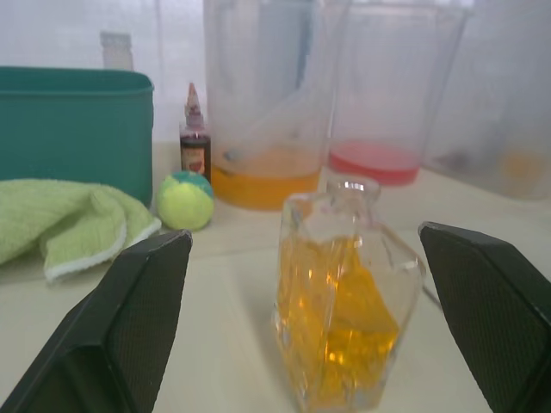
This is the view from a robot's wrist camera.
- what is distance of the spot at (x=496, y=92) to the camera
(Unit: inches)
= 20.7
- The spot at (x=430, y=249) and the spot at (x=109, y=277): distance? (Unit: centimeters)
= 8.1
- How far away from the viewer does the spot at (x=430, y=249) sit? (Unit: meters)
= 0.094
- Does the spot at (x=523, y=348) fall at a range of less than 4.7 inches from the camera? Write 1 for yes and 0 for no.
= 1
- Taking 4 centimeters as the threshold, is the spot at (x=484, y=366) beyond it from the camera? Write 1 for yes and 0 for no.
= 1
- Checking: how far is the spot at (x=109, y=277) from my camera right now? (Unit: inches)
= 2.7
